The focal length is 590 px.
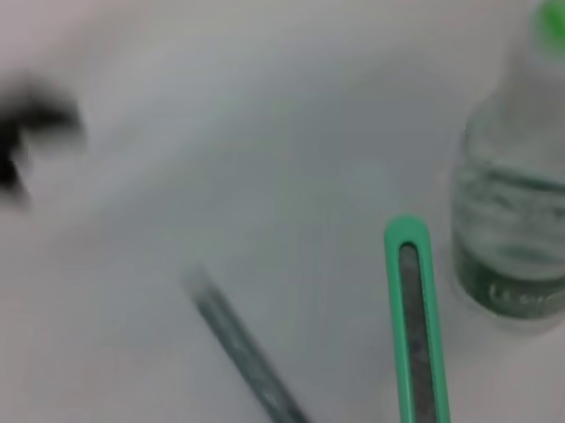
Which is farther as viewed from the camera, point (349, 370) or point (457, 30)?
point (457, 30)

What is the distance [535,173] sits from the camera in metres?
0.177

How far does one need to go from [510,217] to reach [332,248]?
151 millimetres

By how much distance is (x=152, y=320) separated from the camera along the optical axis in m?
0.352

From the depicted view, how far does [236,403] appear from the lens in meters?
0.318

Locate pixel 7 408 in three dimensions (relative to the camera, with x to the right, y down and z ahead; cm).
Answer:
(-16.4, 11.8, 35.7)

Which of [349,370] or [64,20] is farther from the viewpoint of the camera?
[64,20]

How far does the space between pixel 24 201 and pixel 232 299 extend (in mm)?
177

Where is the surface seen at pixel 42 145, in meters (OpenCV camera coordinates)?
(-0.174, -0.048, 0.431)

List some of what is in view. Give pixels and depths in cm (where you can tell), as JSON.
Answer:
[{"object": "bottle", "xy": [527, 218], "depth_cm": 19.2}, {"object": "glue stick", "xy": [250, 365], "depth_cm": 31.8}, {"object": "knife", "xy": [417, 335]}]

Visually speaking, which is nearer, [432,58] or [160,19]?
[432,58]

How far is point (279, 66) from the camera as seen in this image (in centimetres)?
40.1

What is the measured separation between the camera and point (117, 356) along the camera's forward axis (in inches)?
13.75

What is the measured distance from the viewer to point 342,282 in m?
0.327

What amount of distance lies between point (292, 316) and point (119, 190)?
0.152 m

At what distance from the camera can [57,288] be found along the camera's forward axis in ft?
1.248

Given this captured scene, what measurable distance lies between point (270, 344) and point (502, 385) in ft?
0.388

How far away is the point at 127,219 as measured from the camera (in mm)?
385
